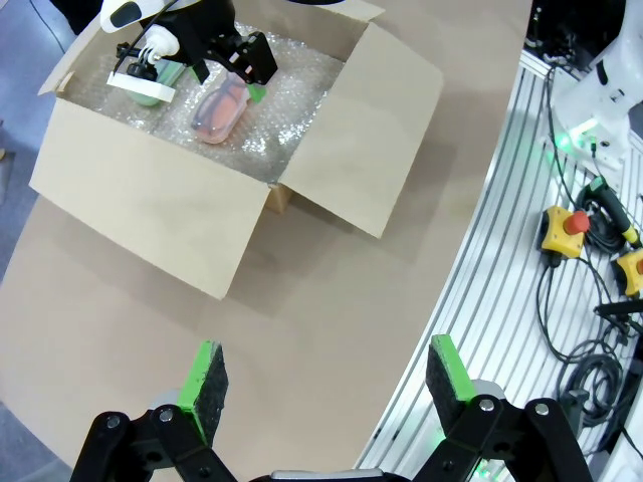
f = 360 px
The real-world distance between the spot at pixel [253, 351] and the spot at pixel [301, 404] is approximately 87 millimeters.
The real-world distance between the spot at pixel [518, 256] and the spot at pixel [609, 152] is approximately 404 millimeters.
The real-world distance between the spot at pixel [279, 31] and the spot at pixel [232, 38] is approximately 178 millimeters.
